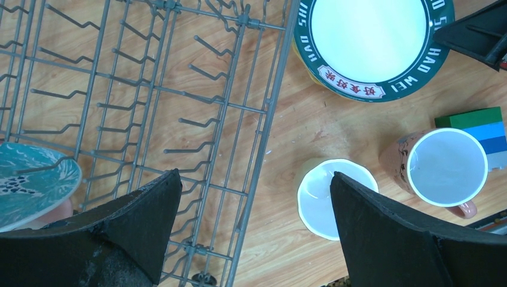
**Question:** 150 mm forward along the gripper axis — would that still leave it short of the teal patterned plate located at (33, 179)?
**Answer:** no

**Question:** need to line the fingers up with the teal patterned plate located at (33, 179), which way, left or right?
**Answer:** The teal patterned plate located at (33, 179)? left.

